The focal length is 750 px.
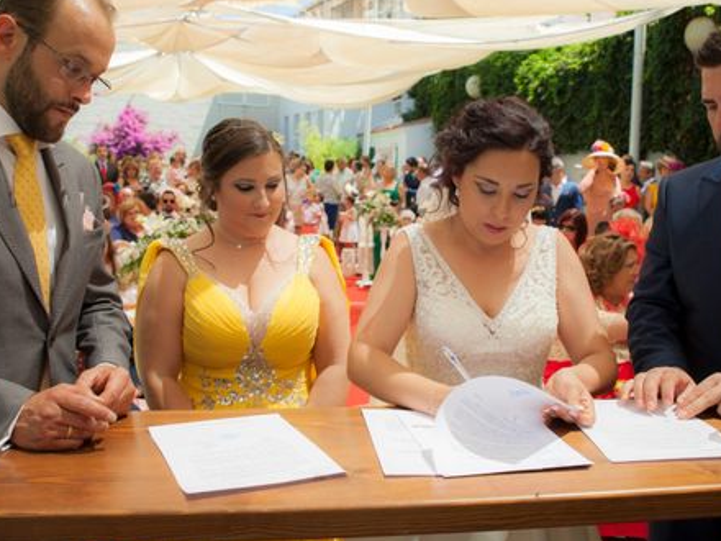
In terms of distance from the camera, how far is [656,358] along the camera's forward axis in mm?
2129

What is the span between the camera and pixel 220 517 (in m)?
1.22

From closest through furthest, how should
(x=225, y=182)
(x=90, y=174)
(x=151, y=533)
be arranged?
(x=151, y=533) < (x=90, y=174) < (x=225, y=182)

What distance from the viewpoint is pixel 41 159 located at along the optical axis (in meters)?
1.94

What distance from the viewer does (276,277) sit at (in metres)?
2.59

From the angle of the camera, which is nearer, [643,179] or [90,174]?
[90,174]

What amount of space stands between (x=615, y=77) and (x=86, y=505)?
1462 cm

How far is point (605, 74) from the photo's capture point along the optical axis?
47.2 feet

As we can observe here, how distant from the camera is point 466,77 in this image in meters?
21.4

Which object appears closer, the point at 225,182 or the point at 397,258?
the point at 397,258

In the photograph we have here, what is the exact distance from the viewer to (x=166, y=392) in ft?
8.02

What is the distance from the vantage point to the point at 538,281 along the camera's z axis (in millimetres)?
2176

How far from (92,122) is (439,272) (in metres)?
32.1

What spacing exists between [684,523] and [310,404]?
1190mm

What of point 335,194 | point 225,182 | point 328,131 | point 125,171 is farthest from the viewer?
point 328,131

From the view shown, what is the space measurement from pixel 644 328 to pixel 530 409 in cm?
82

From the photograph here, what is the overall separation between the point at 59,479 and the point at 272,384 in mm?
1179

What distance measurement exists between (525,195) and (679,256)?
0.53 metres

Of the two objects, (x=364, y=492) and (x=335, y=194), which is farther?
(x=335, y=194)

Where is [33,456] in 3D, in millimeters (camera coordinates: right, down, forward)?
(-640, 364, 1491)

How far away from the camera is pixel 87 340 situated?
2.00 metres

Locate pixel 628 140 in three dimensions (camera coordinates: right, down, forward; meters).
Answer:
(5.13, -2.50, 14.22)

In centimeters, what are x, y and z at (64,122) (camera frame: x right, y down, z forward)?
(-72, -36, 182)
